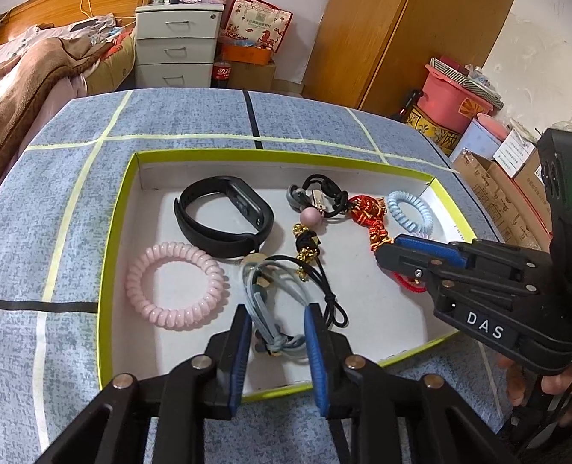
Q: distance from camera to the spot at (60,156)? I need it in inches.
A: 6.7
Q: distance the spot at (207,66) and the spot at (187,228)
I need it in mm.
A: 1238
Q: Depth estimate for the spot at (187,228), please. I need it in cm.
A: 14.6
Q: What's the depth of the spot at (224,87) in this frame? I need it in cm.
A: 130.3
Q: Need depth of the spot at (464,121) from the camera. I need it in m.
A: 0.835
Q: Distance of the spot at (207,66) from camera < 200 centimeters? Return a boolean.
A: true
